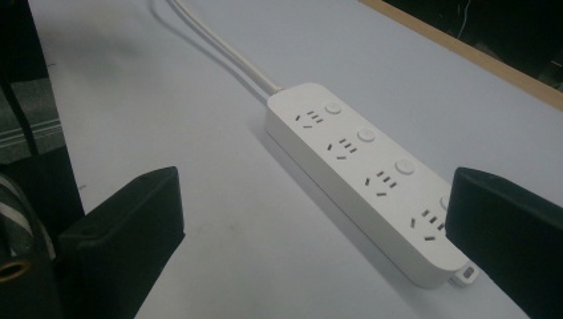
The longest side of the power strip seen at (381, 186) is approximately 21 cm.
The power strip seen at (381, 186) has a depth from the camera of 21 cm.
